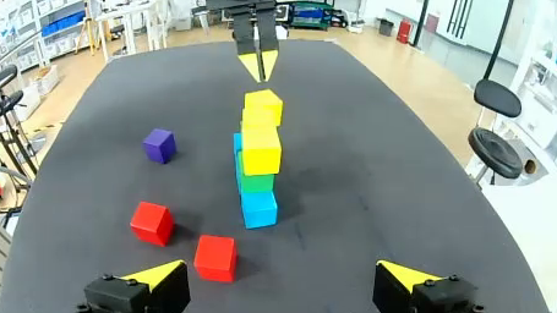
**Question:** With 12 o'clock as straight ahead, which is closer to the direction of the purple cube seen at (158,146) for a viewer at the camera looking where it looks: 9 o'clock or 3 o'clock?
(A) 3 o'clock
(B) 9 o'clock
**Answer:** B

**Question:** As a shutter curtain closes across the frame starting from the left, which is hidden last, the purple cube seen at (158,146) or the blue cube seen at (260,207)?
(A) the blue cube
(B) the purple cube
**Answer:** A

